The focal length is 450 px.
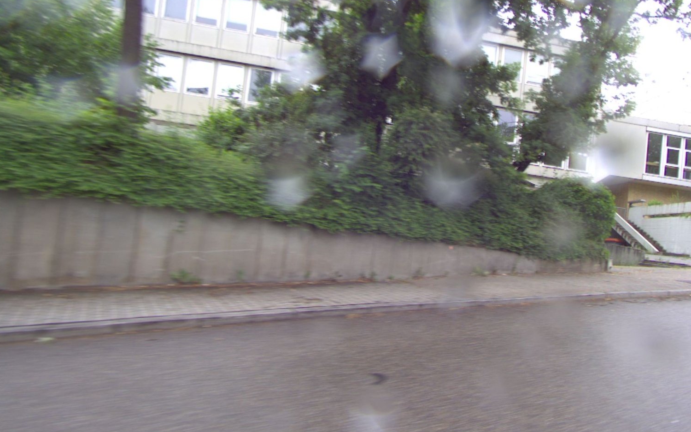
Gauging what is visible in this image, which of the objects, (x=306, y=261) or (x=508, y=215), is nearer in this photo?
(x=306, y=261)

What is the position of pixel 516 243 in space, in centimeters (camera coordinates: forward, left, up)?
(1181, -457, -70)

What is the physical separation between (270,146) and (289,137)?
1.33 feet

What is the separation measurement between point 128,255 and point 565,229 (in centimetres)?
1120

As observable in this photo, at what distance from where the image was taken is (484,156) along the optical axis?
1057 centimetres

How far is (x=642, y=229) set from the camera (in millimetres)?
28577

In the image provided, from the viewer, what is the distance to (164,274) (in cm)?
762

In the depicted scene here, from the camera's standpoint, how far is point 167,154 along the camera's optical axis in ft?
26.3

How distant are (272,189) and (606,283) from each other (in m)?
7.78

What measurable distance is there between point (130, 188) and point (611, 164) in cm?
3212

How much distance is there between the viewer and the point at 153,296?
6.86m

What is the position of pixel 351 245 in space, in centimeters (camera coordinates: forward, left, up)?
(930, -14, -58)

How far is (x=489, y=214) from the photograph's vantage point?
469 inches

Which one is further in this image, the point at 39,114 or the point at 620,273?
the point at 620,273

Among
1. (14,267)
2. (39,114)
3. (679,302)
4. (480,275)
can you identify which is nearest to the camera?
(14,267)

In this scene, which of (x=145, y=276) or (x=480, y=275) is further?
(x=480, y=275)

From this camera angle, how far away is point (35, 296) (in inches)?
257

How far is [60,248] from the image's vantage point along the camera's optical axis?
696cm

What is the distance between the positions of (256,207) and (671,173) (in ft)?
112

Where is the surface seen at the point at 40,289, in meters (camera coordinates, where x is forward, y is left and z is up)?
(6.75, 4.31, -1.01)

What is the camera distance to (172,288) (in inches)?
296

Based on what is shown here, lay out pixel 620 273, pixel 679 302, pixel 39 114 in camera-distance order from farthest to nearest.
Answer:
pixel 620 273, pixel 679 302, pixel 39 114

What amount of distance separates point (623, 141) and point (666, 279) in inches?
930
